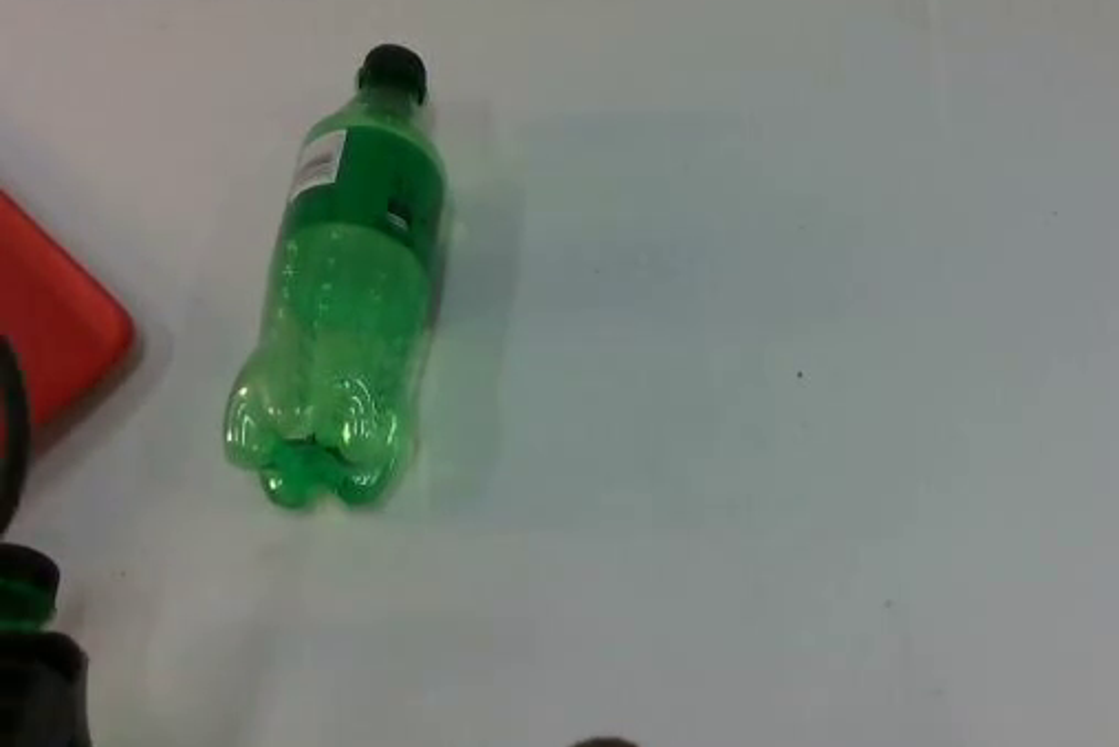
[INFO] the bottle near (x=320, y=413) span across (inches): 2.3
